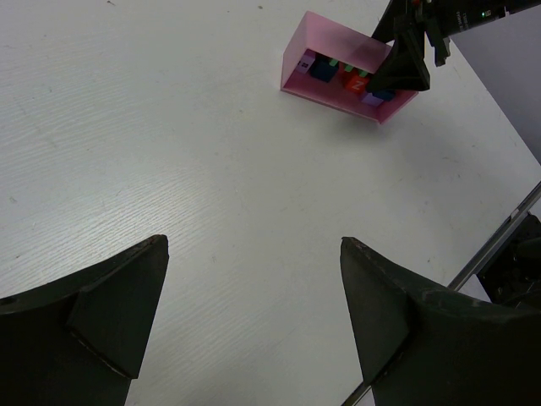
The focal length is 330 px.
(1) I'm checking: pixel x=199, y=117 further than 0.71 m from the camera? (Y/N)
Solution: N
(2) I'm checking: pixel x=90, y=165 further than 0.2 m from the camera? (Y/N)
Solution: Y
(3) I'm checking: pixel x=396, y=32 further than 0.2 m from the camera? (Y/N)
Solution: Y
(4) I'm checking: pixel x=390, y=206 further than 0.9 m from the camera? (Y/N)
Solution: N
(5) I'm checking: pixel x=188, y=286 further than 0.2 m from the camera? (Y/N)
Solution: Y
(6) I'm checking: pixel x=87, y=318 further than 0.11 m from the camera? (Y/N)
Solution: N
(7) Is pixel x=214, y=267 nearer than 0.2 m to the camera or not? (Y/N)
Solution: N
(8) What's the straight distance from pixel x=390, y=206 over to pixel x=396, y=32? [meters]
Solution: ~0.221 m
